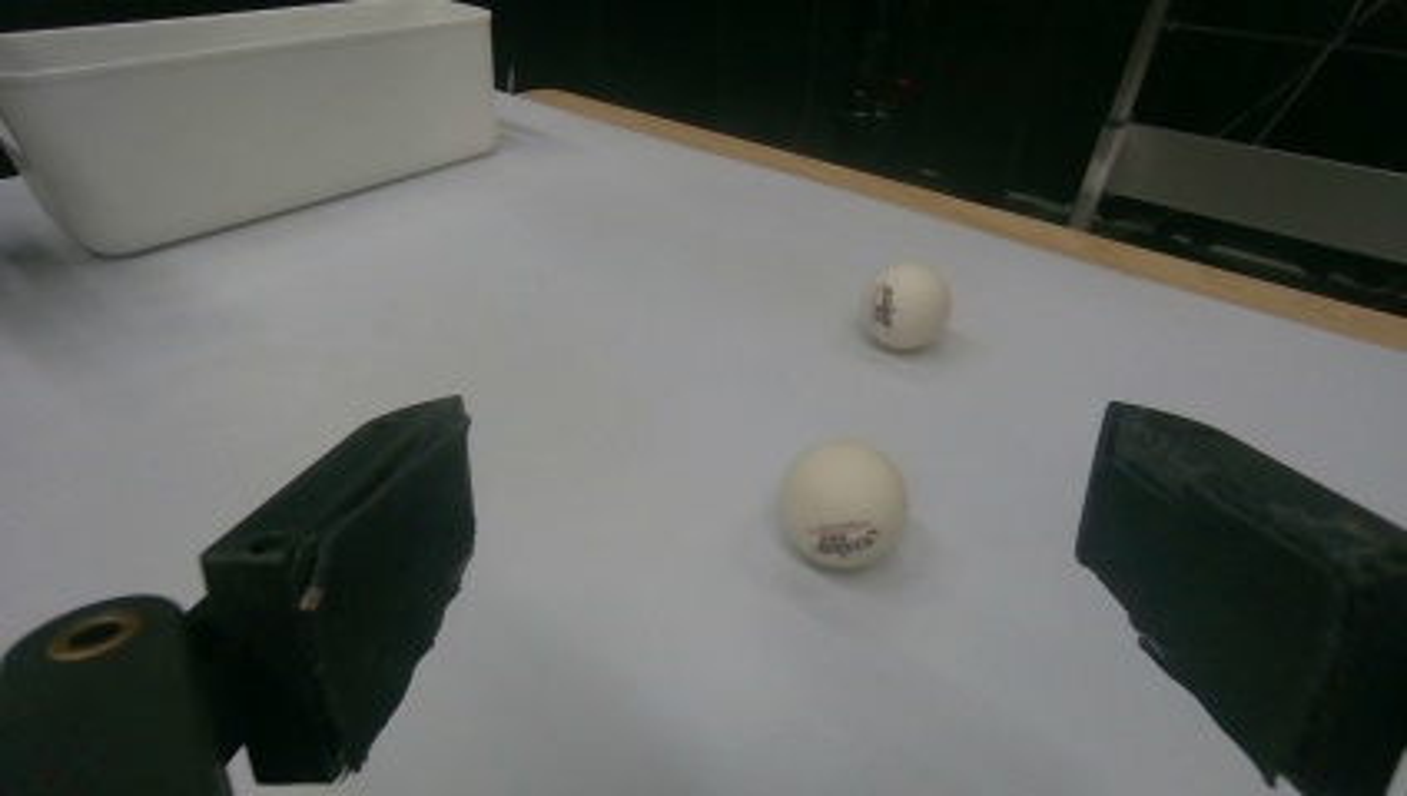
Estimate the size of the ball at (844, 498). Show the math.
Physical size ≈ 3.7 cm
Edge pixels: (844, 442), (844, 565)
Size in the image = 565 − 442 = 123 px
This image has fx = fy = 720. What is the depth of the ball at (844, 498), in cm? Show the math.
Distance from the camera = focal length × physical size ÷ size in the image = 720 × 3.7 ÷ 123 = 21.7 cm
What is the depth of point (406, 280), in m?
0.382
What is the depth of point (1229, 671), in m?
0.069
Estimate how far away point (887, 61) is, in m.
1.926
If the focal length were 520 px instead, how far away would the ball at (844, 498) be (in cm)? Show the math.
Distance from the camera = focal length × physical size ÷ size in the image = 520 × 3.7 ÷ 123 = 15.6 cm
